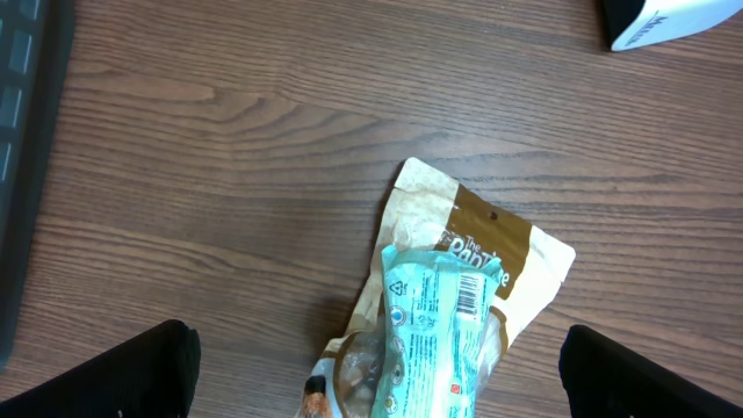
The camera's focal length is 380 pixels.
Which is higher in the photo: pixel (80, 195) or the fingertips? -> Pixel (80, 195)
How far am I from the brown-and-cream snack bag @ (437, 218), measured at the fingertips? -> Roughly 17.5 centimeters
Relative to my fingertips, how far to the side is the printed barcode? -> 6.4 centimeters to the right
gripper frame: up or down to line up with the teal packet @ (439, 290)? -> Down
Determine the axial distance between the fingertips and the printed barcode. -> Roughly 12.5 centimeters
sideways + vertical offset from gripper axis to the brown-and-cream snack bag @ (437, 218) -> 4.5 centimeters to the right and 4.8 centimeters down
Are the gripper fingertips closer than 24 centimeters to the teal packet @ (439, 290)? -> Yep
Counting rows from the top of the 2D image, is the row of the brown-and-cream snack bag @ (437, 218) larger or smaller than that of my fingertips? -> Smaller
